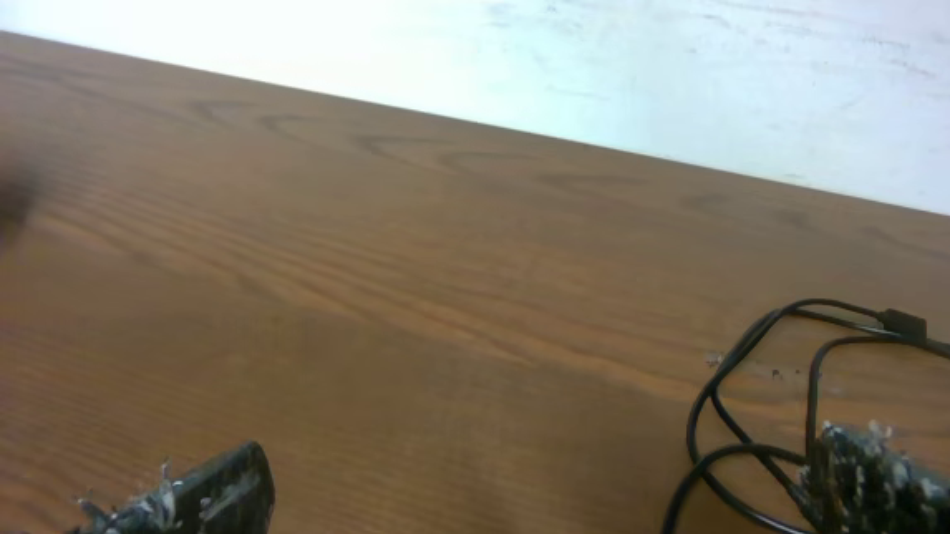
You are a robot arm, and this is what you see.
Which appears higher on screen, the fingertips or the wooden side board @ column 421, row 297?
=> the wooden side board @ column 421, row 297
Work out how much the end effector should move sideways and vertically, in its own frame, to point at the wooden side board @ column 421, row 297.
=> 6.9 cm left / 7.5 cm down
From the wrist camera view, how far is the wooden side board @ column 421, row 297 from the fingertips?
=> 26.7 cm
